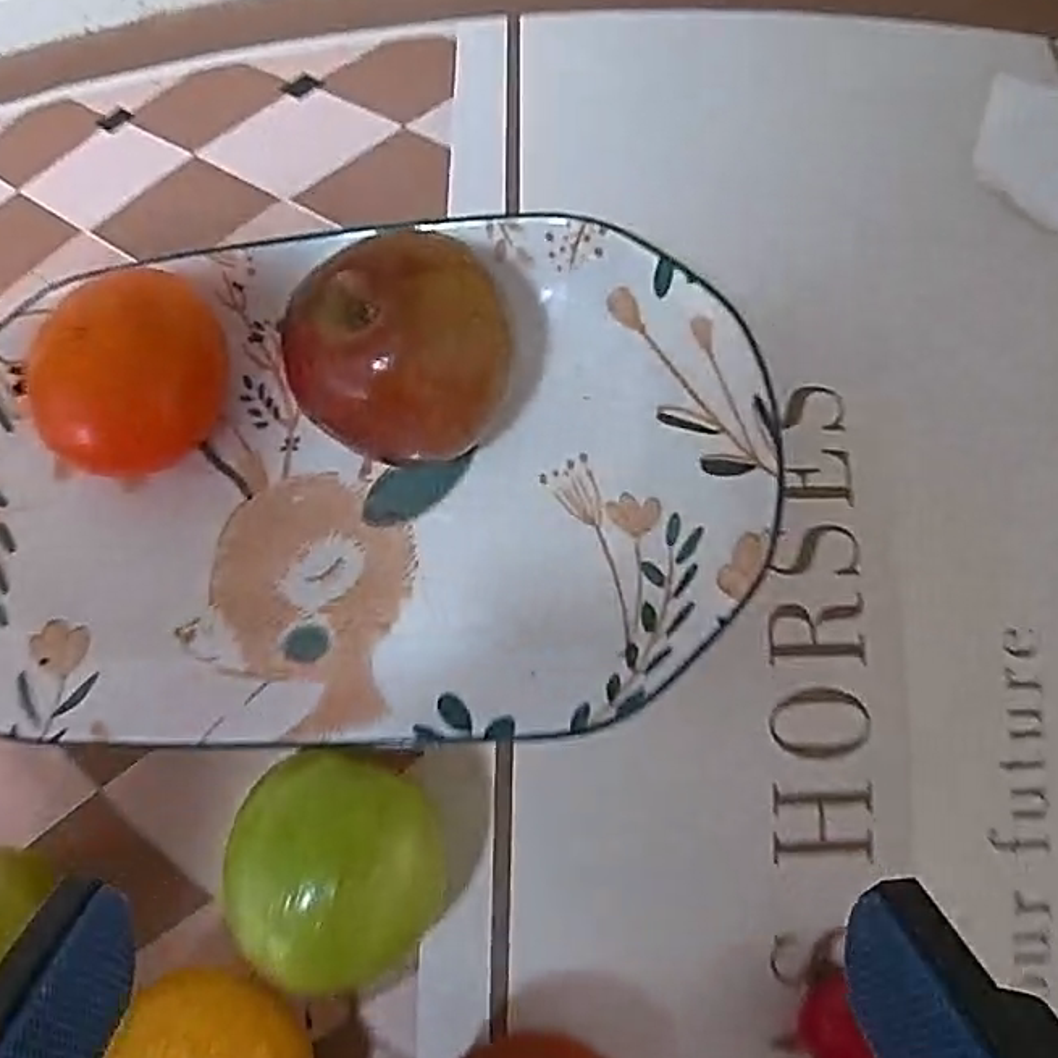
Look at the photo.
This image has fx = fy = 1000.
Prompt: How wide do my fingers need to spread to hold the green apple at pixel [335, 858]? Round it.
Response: Approximately 0.05 meters.

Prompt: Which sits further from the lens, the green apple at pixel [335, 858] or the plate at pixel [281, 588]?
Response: The plate.

